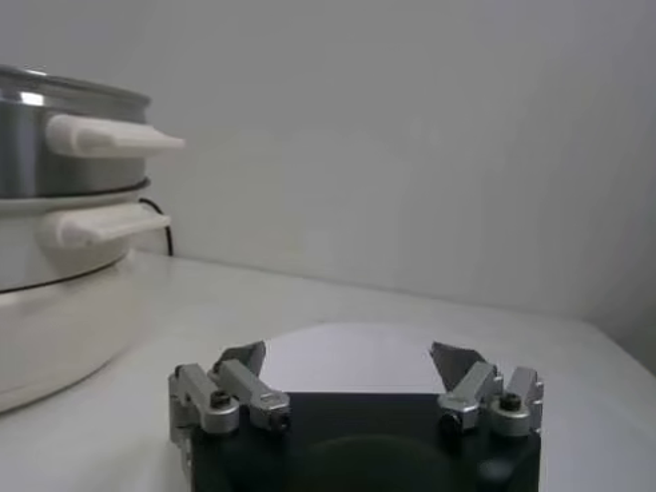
Comparing how far the spot at (6, 440) and the spot at (345, 191) are from the camera, the farther is the spot at (345, 191).
Between the spot at (408, 142) and the spot at (155, 313), the object deeper in the scene is the spot at (408, 142).
The camera is separated from the spot at (356, 48) by 58.2 cm.
The 3D distance between the spot at (408, 142) and the spot at (516, 262) comes to 23.1 cm.
Relative to the camera, the spot at (516, 262) sits at a depth of 62.4 cm.
